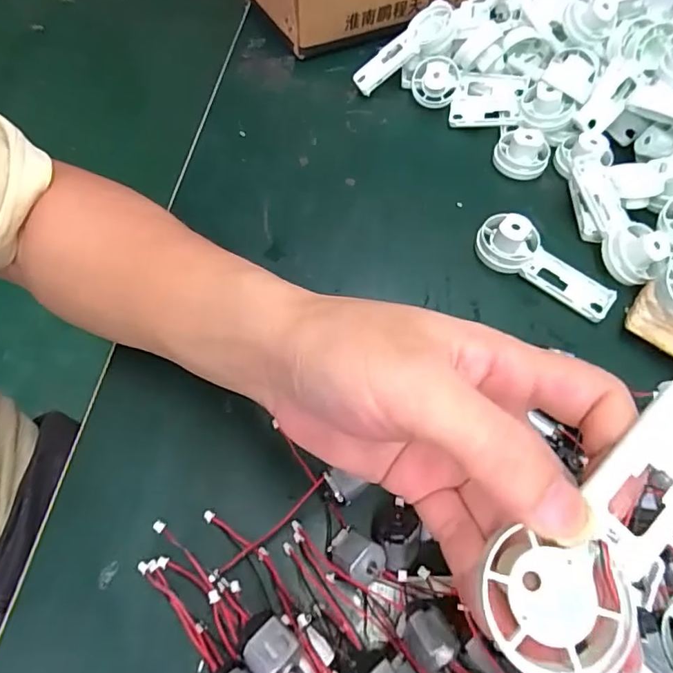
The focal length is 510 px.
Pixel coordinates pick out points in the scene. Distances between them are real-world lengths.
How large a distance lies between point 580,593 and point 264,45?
0.472 meters

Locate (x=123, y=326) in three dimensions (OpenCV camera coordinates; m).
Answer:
(-0.106, -0.007, 0.254)

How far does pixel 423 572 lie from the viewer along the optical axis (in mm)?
243

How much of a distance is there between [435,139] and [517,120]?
6.5 centimetres

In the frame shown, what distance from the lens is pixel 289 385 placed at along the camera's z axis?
188mm

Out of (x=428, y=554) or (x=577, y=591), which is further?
(x=428, y=554)

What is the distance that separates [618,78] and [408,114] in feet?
0.525

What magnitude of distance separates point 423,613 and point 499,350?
0.380ft

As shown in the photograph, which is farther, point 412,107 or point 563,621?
point 412,107

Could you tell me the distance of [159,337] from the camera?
9.38 inches

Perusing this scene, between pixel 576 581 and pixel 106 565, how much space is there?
206 millimetres

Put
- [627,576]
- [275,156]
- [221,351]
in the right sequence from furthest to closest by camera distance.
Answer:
[275,156] → [221,351] → [627,576]

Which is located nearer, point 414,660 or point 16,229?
point 414,660

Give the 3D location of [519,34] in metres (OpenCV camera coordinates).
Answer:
(0.158, -0.262, 0.413)

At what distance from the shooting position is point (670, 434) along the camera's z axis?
0.518 feet

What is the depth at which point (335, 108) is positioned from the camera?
409mm

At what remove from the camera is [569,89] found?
36.5cm

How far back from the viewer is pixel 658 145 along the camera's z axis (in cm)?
36.9

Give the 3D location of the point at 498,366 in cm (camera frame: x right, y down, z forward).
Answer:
(5.4, 0.9, 17.6)

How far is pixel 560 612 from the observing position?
157 millimetres

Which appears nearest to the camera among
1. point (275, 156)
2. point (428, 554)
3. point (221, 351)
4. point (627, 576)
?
point (627, 576)

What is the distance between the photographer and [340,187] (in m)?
0.377
